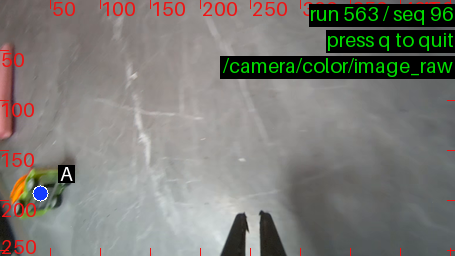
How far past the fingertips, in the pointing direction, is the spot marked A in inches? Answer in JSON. {"value_in": 2.9}
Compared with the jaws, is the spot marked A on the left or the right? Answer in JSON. {"value": "left"}
